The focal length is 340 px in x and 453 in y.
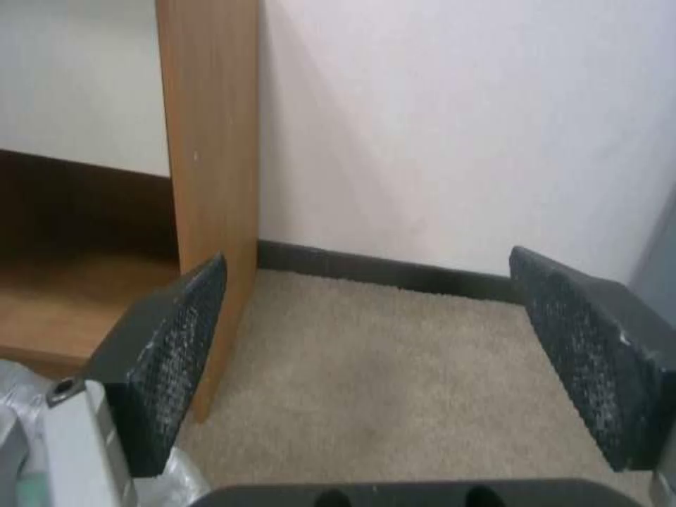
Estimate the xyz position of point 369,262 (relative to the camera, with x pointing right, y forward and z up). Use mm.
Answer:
(68, 783, -14)

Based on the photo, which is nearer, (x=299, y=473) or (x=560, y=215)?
(x=299, y=473)

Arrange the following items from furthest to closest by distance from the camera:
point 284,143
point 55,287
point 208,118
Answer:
point 284,143
point 55,287
point 208,118

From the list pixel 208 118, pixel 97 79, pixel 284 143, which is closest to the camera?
pixel 97 79

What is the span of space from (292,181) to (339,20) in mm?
248

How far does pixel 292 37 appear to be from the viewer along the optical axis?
613mm

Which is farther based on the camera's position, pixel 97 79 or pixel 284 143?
pixel 284 143

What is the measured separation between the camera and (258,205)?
0.736 metres

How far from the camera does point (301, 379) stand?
0.584 metres

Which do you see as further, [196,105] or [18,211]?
[18,211]

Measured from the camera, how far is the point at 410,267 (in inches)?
30.96

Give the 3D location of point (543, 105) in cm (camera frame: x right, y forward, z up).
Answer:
(39.0, 64.7, 21.3)

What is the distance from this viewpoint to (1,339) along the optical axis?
46.1 cm

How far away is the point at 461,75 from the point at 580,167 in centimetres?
29.7

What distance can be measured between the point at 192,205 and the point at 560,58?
651 millimetres

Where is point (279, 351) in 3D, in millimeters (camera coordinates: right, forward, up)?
(-108, 620, -133)

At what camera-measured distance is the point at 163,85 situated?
324 mm

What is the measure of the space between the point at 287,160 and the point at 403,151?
23.5cm

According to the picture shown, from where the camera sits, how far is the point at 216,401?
533 mm

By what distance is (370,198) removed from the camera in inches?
28.80

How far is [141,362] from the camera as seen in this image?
7.5 cm

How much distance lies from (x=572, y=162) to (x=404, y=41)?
0.394 m

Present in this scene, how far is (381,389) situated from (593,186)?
1.809 ft
